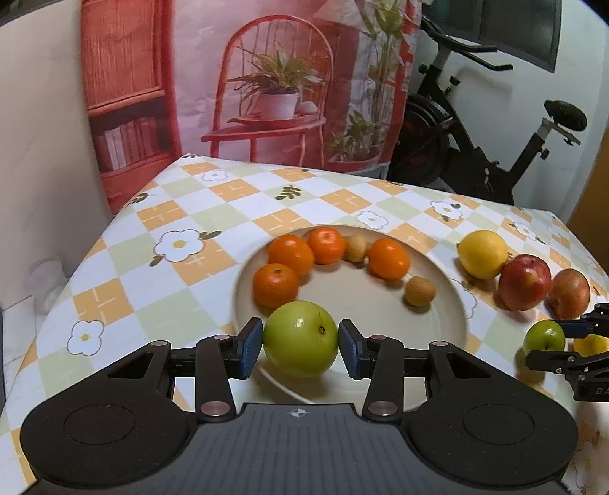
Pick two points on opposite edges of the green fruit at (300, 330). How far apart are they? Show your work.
Physical span ≈ 4.2 cm
Opposite edges: (300, 300), (300, 377)
Span in the image = 377 - 300 = 77 px
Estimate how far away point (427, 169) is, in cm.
127.6
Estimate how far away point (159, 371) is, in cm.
7.4
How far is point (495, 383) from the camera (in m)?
0.060
